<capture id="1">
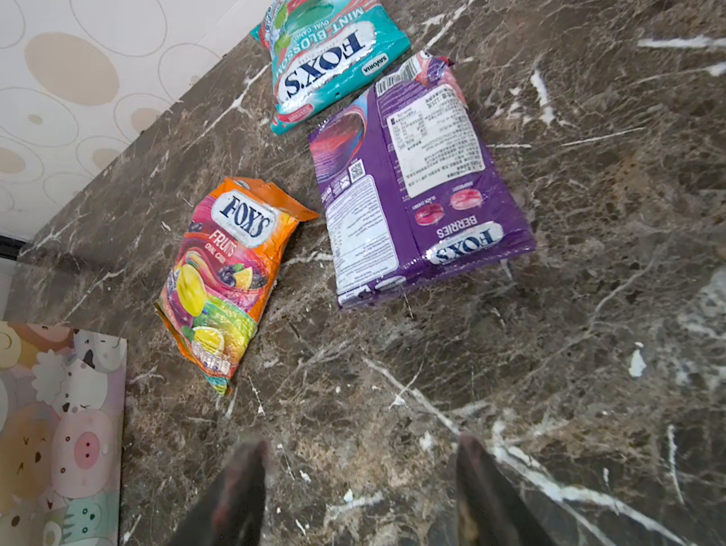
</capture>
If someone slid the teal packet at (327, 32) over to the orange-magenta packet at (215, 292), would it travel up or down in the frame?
down

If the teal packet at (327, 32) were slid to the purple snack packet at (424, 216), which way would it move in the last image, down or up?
down

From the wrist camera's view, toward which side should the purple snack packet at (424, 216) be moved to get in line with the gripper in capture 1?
left

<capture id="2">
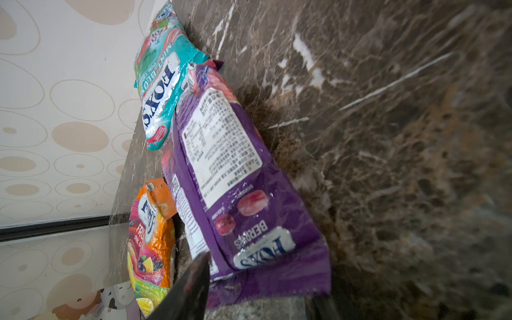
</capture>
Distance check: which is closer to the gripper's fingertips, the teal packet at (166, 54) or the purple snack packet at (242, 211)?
the purple snack packet

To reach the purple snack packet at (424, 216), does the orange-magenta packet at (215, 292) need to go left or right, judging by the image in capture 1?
right

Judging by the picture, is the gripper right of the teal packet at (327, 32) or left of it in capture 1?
right

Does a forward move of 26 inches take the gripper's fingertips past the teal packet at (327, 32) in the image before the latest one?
yes

